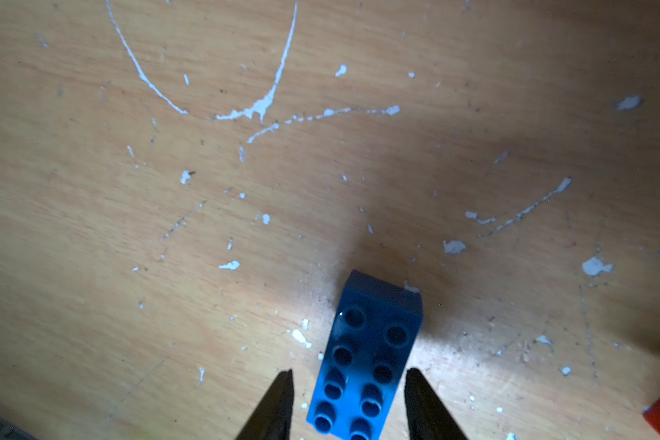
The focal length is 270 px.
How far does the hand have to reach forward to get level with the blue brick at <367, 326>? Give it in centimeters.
About 1.2 centimeters.
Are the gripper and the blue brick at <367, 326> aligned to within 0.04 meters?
Yes.
